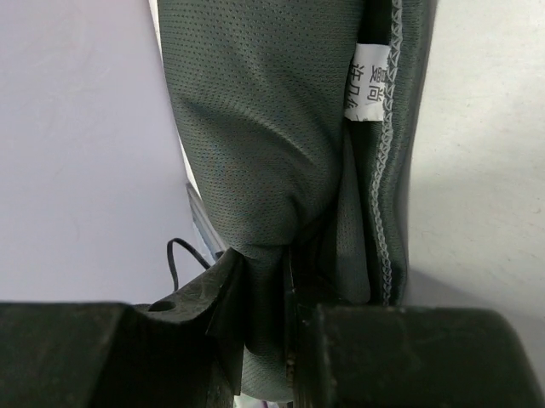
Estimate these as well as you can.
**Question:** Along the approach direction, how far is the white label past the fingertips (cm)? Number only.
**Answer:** 0.5

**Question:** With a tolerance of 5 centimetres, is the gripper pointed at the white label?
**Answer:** No.

